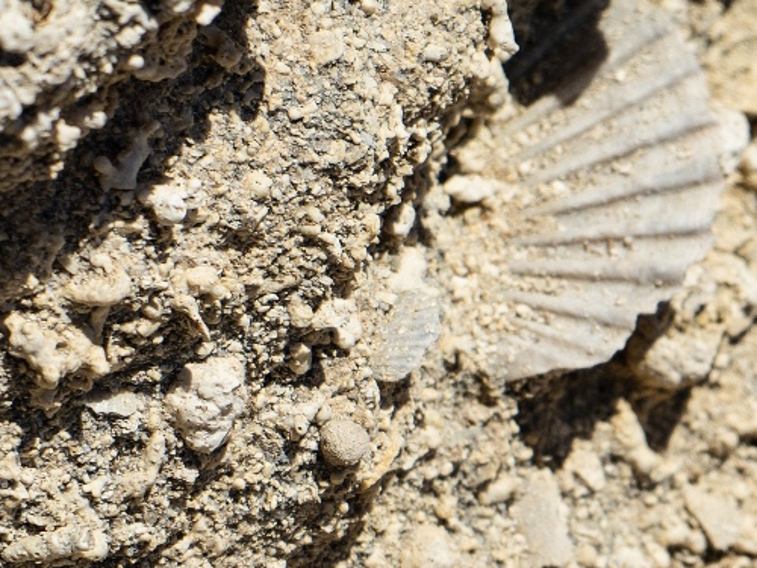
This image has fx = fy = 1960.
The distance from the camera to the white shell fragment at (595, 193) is 21.5 centimetres.
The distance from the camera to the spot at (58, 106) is 17.0 centimetres.
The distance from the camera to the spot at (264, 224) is 18.8 centimetres.
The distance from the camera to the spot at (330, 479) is 19.8 centimetres.
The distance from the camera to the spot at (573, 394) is 21.9 centimetres.
